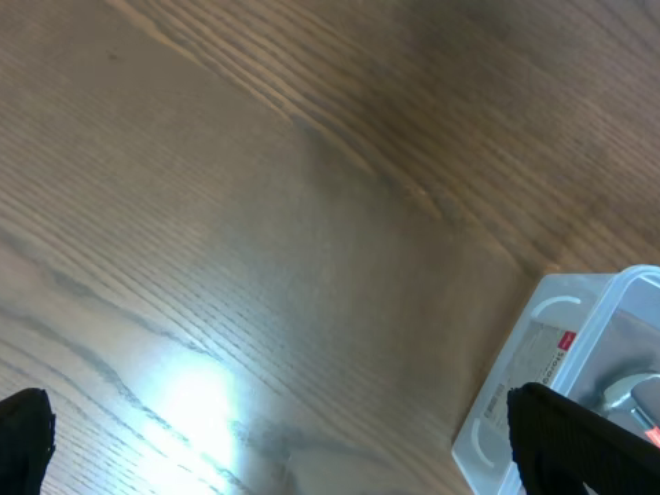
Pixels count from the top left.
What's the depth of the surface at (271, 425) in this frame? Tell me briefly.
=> Approximately 34.1 cm.
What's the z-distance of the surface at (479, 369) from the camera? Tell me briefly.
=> Maybe 35.7 cm.
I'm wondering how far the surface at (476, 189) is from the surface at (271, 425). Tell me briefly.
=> About 24.3 cm, straight-line.
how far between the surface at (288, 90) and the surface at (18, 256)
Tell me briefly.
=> About 24.3 cm.
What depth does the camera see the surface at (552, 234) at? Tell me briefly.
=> Around 36.3 cm.
